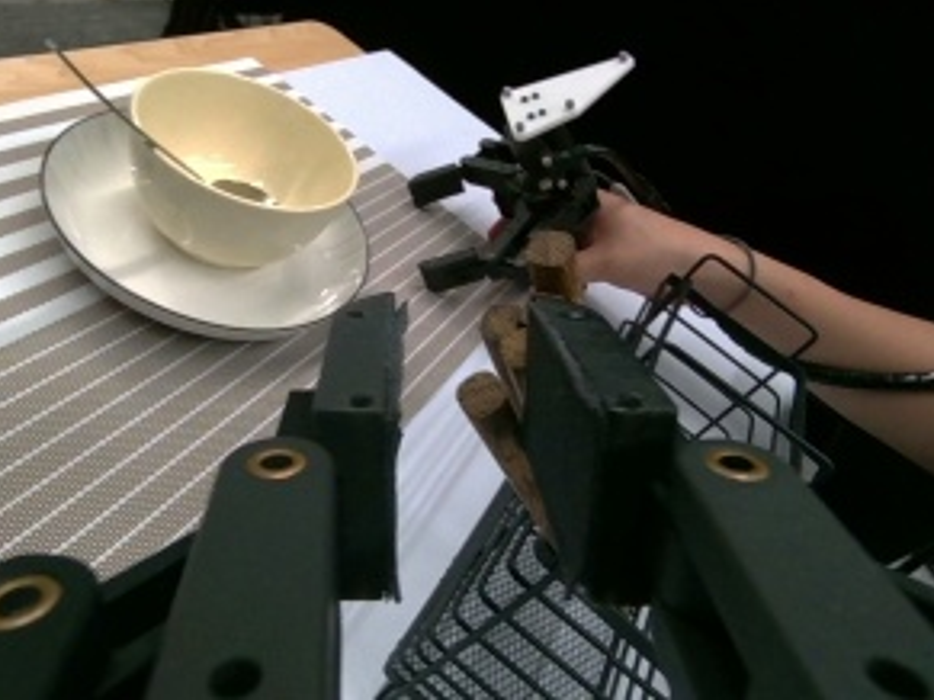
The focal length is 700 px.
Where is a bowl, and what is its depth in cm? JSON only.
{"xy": [223, 120], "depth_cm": 40.4}
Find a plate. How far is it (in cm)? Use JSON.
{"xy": [242, 306], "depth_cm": 37.0}
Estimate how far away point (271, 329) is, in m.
0.34
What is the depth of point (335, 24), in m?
1.58
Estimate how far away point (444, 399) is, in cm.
40.2
